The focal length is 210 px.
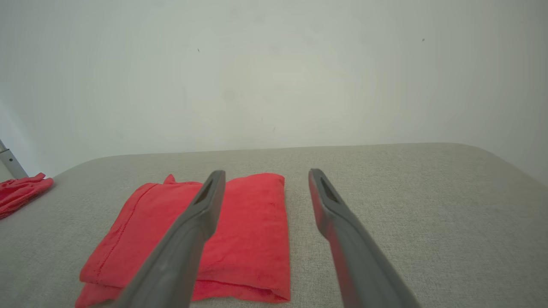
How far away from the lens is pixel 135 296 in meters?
0.052

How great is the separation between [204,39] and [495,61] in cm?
71.1

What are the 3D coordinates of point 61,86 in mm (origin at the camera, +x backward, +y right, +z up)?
(-725, -769, 300)

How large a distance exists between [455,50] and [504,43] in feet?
0.333

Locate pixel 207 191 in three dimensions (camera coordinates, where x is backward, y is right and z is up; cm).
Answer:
(-9.4, -3.0, -1.0)

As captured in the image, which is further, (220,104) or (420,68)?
(220,104)

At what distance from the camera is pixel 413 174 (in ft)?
1.078

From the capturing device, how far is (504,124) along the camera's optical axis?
50.5 cm

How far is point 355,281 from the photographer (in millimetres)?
61

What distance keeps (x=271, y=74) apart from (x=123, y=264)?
52.8 cm

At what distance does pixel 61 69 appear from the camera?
0.695 m

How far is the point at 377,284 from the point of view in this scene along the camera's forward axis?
0.058 metres

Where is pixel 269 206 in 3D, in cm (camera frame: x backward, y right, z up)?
(-25.3, -0.7, -4.4)

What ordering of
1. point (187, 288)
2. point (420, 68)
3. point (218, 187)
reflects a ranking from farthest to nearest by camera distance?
point (420, 68) → point (218, 187) → point (187, 288)

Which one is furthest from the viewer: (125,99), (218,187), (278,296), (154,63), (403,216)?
(125,99)

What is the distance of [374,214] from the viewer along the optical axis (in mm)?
262

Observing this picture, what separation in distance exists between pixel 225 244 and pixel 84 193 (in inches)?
14.77

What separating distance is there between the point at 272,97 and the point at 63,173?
0.604 meters

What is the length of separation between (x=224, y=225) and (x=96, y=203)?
11.42 inches

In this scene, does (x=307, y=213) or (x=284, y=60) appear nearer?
(x=307, y=213)

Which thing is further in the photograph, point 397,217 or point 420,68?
point 420,68

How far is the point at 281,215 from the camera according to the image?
0.820ft

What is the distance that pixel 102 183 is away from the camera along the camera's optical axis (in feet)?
1.421
